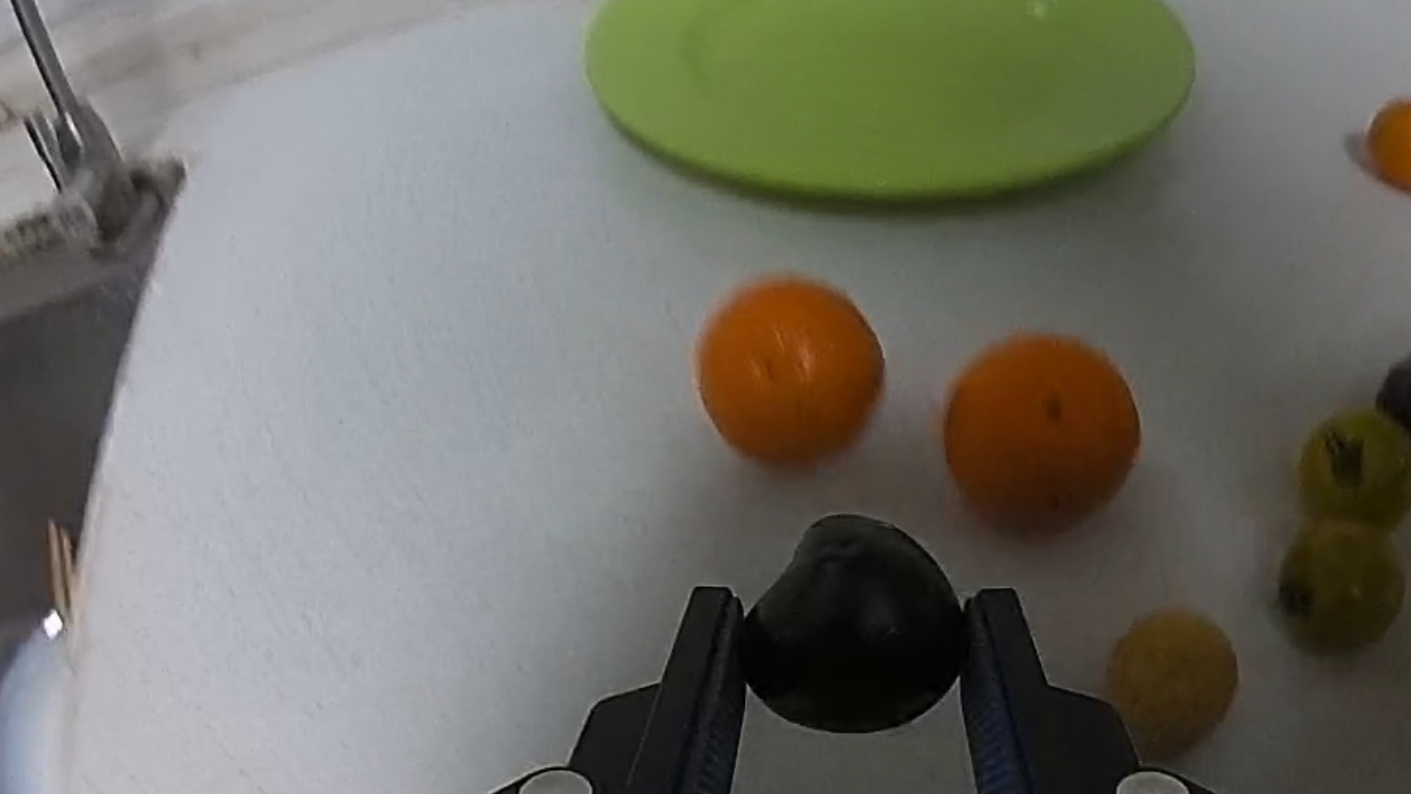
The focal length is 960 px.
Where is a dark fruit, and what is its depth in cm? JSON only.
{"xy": [853, 634], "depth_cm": 10.6}
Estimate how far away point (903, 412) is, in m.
0.228
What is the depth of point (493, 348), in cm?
24.4
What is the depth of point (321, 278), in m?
0.267
